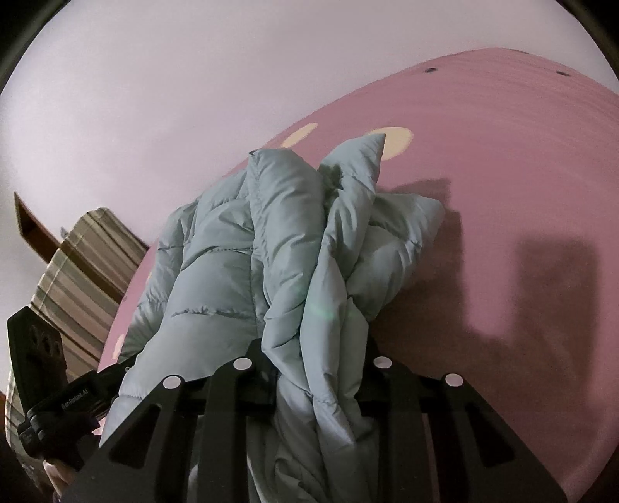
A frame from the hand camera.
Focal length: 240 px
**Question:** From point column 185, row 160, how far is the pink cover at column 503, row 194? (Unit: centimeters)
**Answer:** 95.6 centimeters

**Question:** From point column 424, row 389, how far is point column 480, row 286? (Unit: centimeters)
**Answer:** 10.4 centimeters

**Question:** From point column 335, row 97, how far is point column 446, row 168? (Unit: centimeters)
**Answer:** 56.3 centimeters

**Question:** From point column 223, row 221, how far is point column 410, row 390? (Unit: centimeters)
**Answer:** 18.4 centimeters

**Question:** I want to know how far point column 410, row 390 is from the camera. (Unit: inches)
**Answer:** 2.5 inches

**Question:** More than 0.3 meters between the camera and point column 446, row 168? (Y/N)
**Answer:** N

